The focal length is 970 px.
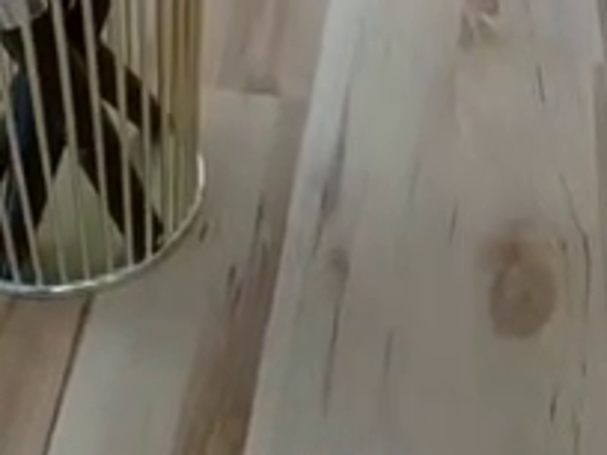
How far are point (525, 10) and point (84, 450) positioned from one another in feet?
0.693

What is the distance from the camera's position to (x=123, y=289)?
0.797ft

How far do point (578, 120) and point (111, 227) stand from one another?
0.150 metres

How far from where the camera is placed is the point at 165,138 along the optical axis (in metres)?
0.231

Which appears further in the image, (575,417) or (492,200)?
(492,200)

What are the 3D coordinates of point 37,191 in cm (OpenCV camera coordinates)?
(-6.0, -0.8, 21.9)

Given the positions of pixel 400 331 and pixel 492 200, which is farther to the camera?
pixel 492 200

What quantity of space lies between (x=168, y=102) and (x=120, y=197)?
0.025 metres

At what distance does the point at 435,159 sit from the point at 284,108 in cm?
4.7

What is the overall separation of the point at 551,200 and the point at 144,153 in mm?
120

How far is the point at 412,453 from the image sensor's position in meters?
0.222

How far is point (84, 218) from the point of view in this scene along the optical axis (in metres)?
0.229

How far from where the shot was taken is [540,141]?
294 millimetres

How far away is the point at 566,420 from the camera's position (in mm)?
232

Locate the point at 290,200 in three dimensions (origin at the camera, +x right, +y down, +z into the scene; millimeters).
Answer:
(-4, -7, 268)

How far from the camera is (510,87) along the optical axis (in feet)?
1.011

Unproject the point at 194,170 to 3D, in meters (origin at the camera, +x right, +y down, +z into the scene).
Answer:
(-0.029, -0.014, 0.259)

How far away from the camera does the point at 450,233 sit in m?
0.266

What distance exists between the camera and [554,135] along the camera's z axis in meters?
0.296

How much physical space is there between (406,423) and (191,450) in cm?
5.1
